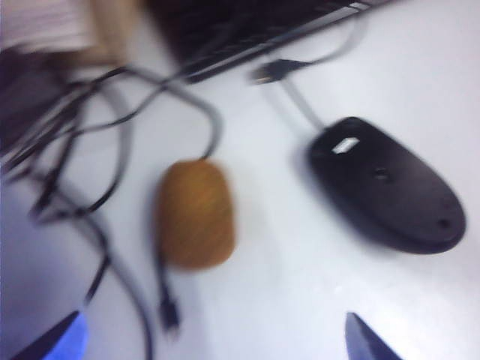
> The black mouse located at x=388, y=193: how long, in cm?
around 10.8 cm
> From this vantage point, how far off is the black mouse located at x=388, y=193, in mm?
around 214 mm
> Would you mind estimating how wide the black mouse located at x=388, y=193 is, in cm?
around 6.0 cm
